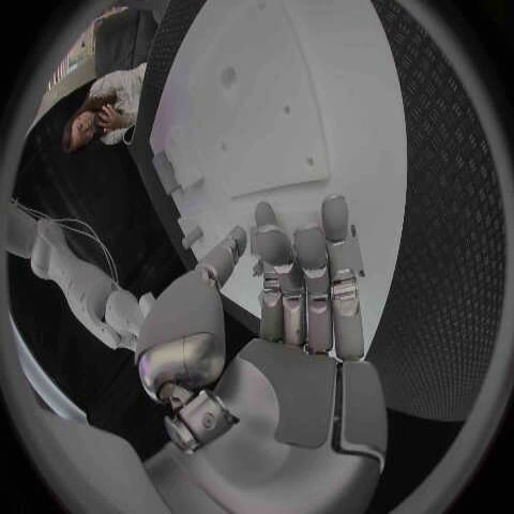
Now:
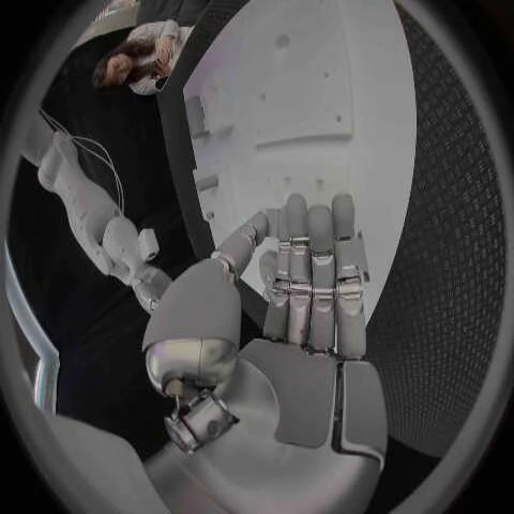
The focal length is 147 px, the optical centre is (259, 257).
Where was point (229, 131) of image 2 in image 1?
[201, 182]
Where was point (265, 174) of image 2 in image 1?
[245, 223]
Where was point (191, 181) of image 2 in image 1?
[179, 231]
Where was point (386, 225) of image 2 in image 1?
[377, 259]
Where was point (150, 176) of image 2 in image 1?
[140, 224]
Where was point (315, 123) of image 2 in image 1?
[285, 170]
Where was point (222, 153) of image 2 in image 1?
[200, 204]
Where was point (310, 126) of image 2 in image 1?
[280, 174]
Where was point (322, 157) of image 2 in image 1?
[300, 202]
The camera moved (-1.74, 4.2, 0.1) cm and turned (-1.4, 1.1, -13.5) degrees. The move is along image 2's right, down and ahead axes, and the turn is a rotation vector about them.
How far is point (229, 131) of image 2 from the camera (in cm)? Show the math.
Match in image 1: (201, 182)
Lens distortion: too large to triangulate
Depth: about 17.7 cm
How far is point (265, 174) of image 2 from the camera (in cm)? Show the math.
Match in image 1: (245, 223)
Lens distortion: too large to triangulate
Depth: about 16.5 cm
